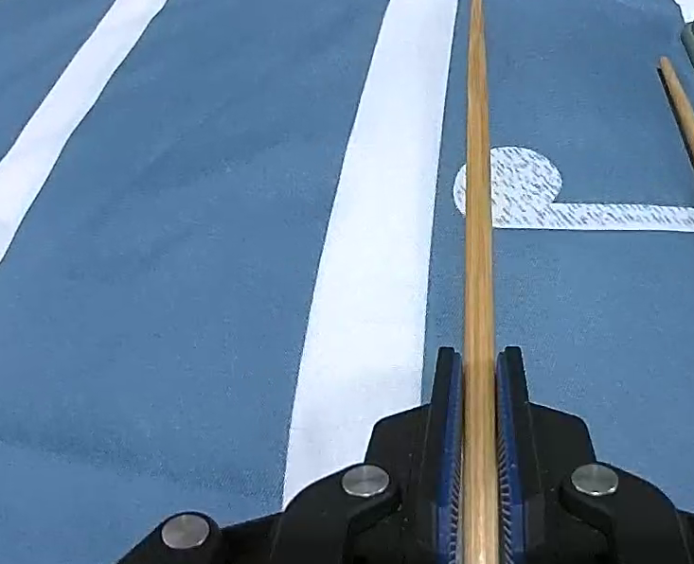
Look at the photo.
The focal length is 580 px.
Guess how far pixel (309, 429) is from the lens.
about 12.9 centimetres
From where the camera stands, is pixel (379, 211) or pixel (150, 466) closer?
pixel (150, 466)
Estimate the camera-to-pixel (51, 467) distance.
about 12.7 centimetres
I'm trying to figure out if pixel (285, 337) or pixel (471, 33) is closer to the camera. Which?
pixel (285, 337)
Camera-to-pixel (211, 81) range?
about 20.1 centimetres
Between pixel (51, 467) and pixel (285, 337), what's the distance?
about 7.0 centimetres
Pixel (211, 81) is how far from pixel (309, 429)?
about 13.3 centimetres
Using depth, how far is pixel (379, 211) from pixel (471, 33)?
about 9.1 centimetres
